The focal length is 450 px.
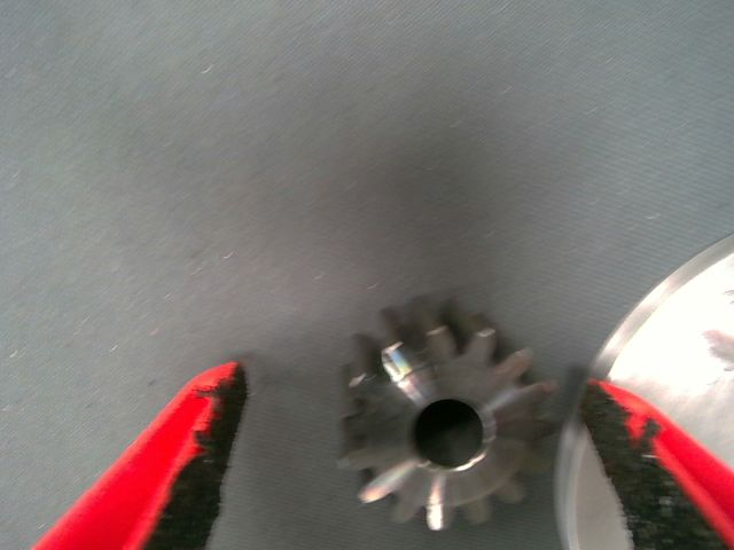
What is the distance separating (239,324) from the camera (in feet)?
0.333

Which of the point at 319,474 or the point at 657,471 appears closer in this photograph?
the point at 657,471

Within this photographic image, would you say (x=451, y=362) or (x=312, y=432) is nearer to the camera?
(x=451, y=362)

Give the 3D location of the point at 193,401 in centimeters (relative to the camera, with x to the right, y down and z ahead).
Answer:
(-3.2, 2.1, 7.8)

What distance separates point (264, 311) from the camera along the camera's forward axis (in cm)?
10.1

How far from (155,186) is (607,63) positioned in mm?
101

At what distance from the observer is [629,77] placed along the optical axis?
0.318ft

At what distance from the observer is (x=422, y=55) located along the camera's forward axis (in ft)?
0.306

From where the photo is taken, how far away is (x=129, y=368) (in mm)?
102

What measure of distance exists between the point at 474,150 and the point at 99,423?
0.351ft

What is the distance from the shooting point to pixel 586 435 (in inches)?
4.17

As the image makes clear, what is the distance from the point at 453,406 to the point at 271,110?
72 mm

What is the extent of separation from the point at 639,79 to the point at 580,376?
0.070 metres

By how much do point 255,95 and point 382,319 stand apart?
0.056m

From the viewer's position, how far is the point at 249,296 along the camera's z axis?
10.0 centimetres

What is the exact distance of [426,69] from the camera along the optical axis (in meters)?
0.094

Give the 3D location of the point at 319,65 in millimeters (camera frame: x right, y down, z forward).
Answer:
(-12, -45, 92)

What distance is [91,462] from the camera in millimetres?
106

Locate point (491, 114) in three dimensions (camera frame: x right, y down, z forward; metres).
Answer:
(0.025, -0.036, 0.096)

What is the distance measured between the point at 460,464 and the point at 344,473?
3.6 centimetres
